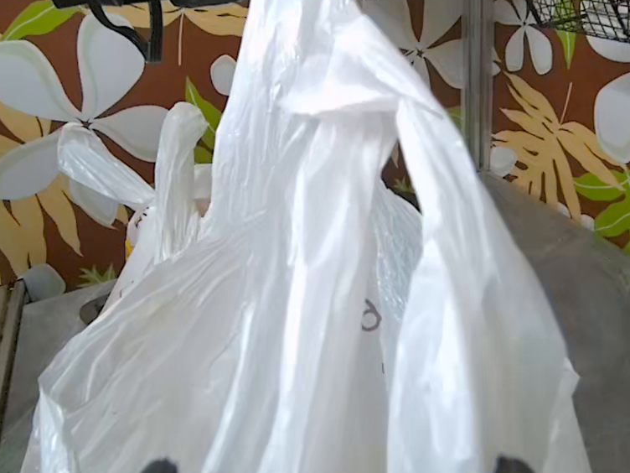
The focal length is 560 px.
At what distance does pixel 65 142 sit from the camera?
57.7cm

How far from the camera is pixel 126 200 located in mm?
562

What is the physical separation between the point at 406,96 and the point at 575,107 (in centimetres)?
69.9

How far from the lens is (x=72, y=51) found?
0.69 metres

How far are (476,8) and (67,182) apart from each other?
647 millimetres

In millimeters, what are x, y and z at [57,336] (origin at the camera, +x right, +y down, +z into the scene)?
(-301, 105, 687)

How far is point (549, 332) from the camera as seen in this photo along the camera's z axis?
0.369ft

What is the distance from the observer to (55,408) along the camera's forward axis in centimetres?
16.8

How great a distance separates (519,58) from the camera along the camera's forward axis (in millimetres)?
820

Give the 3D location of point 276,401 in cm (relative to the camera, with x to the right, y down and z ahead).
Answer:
(-0.8, 3.1, 12.2)

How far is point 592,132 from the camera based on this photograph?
73.0 centimetres

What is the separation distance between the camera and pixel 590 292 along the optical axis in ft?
2.09

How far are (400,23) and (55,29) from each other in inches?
18.94

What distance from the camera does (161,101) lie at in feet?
2.49

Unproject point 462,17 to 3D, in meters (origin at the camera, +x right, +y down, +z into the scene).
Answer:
(0.238, -0.329, 0.867)

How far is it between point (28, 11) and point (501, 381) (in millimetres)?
725
